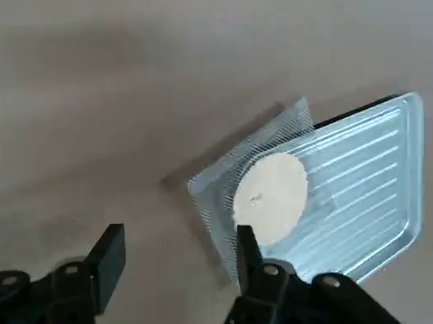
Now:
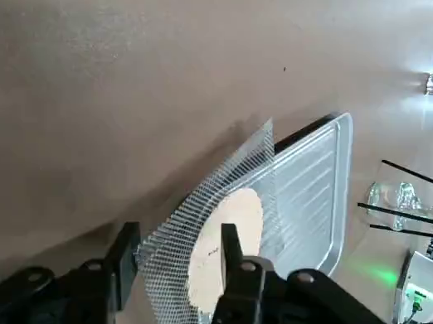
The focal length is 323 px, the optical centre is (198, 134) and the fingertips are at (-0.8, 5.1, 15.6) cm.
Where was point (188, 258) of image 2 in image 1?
[231, 199]
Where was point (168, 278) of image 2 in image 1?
[214, 209]
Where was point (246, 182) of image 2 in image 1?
[285, 148]
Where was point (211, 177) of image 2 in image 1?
[244, 143]
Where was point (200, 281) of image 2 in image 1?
[242, 217]
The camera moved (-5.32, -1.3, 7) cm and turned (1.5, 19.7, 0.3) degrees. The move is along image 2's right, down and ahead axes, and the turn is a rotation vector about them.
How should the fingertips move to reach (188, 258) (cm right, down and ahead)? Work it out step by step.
In image 1: (231, 199)
Lens distortion: small
Corrected for the turn = (231, 199) rotated by (-1.5, -19.7, -0.3) degrees = (119, 210)
Parallax in x = 119 - 188 = -69 px
Pixels from centre = 119 - 198 = -79 px
Depth = (focal length · move right - pixels from centre · move ahead) / parallax = (323 · (-5.32) - (-79) · 7) / (-69) = (-1718.36 - (-553)) / (-69) = -1165.36 / (-69) = 16.9 cm
Right of the camera = (x - centre x) · depth / focal length = (188 - 198) · 16.9 / 323 = -0.5 cm
Down from the camera = (y - centre y) · depth / focal length = (258 - 134) · 16.9 / 323 = 6.5 cm
Offset = (right, down, depth) - fingertips = (-0.5, 6.5, 16.9) - (-0.8, 5.1, 15.6) = (0.3, 1.4, 1.3) cm
If I closed now, would that point be between the fingertips? maybe
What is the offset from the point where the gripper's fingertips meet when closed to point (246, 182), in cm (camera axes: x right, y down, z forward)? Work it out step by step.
In image 1: (285, 148)
Lens distortion: small
Corrected for the turn = (285, 148) rotated by (-1.5, -19.7, -0.3) degrees = (172, 156)
Parallax in x = 172 - 246 = -74 px
Pixels from centre = 172 - 198 = -26 px
Depth = (focal length · move right - pixels from centre · move ahead) / parallax = (323 · (-5.32) - (-26) · 7) / (-74) = (-1718.36 - (-182)) / (-74) = -1536.36 / (-74) = 20.8 cm
Right of the camera = (x - centre x) · depth / focal length = (246 - 198) · 20.8 / 323 = 3.1 cm
Down from the camera = (y - centre y) · depth / focal length = (182 - 134) · 20.8 / 323 = 3.1 cm
Offset = (right, down, depth) - fingertips = (3.1, 3.1, 20.8) - (-0.8, 5.1, 15.6) = (3.9, -2.0, 5.2) cm
If I closed now, would that point be between the fingertips? no
